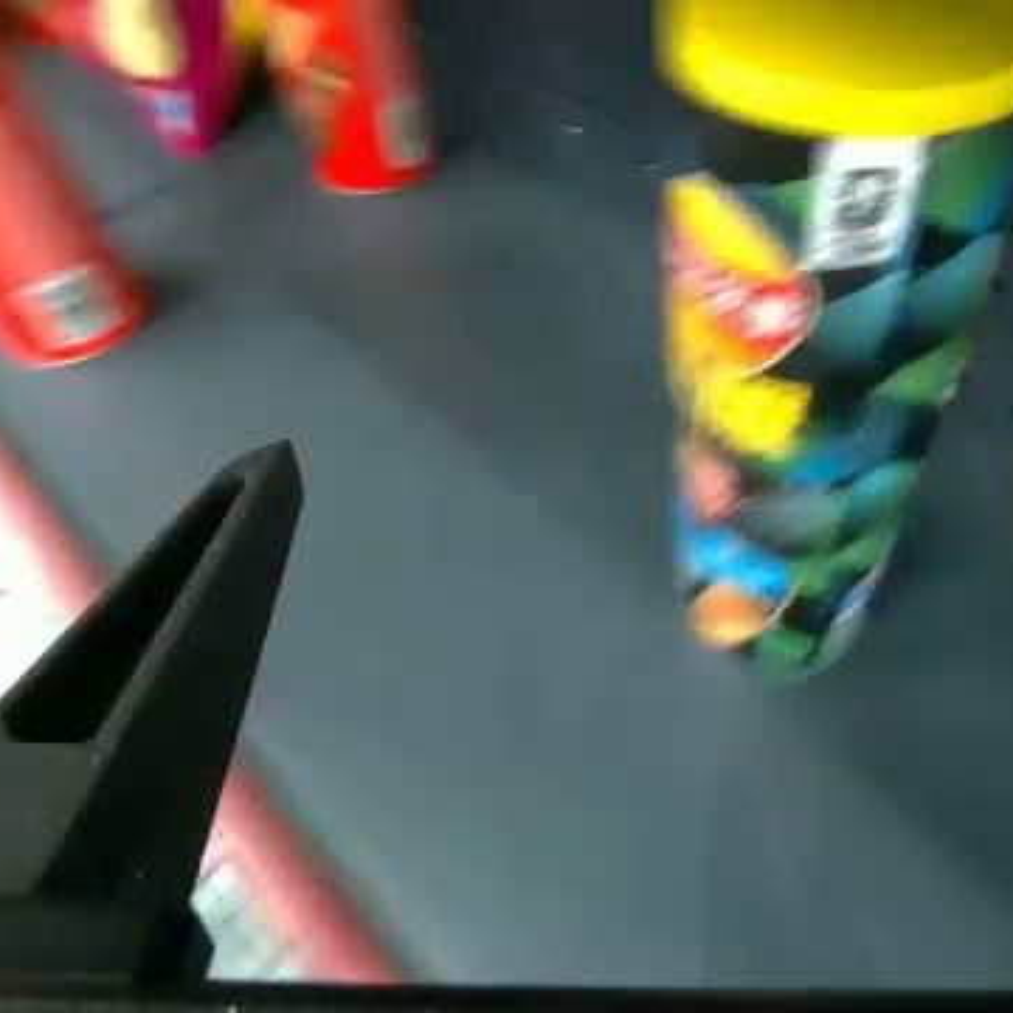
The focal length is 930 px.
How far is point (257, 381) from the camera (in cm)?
42.0
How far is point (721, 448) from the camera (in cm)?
23.0
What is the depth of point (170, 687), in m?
0.087
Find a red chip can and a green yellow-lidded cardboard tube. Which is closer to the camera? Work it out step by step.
Red chip can: pixel (341, 57), depth ≈ 43.5 cm
Green yellow-lidded cardboard tube: pixel (837, 215), depth ≈ 16.8 cm
Compare the depths: 16.8 < 43.5
Closer to the camera: green yellow-lidded cardboard tube
